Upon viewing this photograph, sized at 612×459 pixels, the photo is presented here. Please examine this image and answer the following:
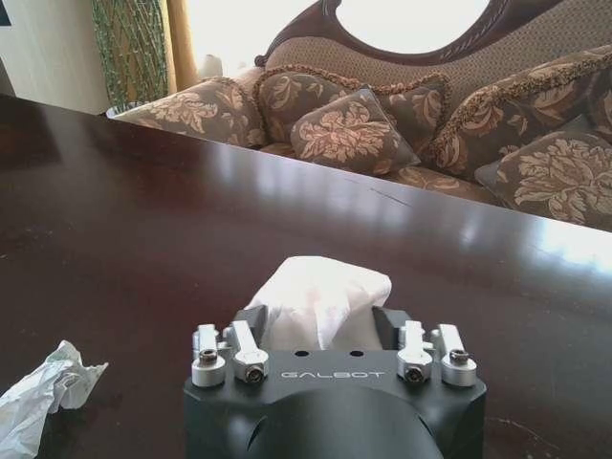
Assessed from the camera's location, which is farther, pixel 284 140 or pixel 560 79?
pixel 284 140

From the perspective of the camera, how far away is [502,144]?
112.2 centimetres

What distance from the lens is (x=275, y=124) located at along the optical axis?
141.8cm

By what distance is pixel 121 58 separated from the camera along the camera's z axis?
5.713 feet

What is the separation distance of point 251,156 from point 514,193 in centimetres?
87.4

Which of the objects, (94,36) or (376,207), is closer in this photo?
(376,207)

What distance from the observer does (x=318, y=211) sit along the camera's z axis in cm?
32.4

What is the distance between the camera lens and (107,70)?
5.751 feet

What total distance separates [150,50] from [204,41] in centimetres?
69.3

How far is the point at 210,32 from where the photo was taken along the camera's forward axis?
7.598 feet

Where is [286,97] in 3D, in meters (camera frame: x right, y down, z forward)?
(-0.057, -0.494, 1.371)

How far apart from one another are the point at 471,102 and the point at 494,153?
0.179 metres

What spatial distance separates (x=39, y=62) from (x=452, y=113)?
7.371ft

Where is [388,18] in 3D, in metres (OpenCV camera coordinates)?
(0.328, -0.807, 1.406)

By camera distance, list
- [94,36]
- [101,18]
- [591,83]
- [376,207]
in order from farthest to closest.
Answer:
1. [94,36]
2. [101,18]
3. [591,83]
4. [376,207]

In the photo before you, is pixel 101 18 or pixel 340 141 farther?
pixel 101 18

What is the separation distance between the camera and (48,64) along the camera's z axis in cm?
215.8

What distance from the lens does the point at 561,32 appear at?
3.801 ft

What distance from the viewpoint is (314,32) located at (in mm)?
1488

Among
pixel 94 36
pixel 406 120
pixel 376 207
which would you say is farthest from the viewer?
pixel 94 36

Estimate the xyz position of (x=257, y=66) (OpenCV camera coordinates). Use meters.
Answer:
(-0.195, -0.730, 1.648)

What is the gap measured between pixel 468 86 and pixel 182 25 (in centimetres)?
180.9

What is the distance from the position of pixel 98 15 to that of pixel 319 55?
3.356ft
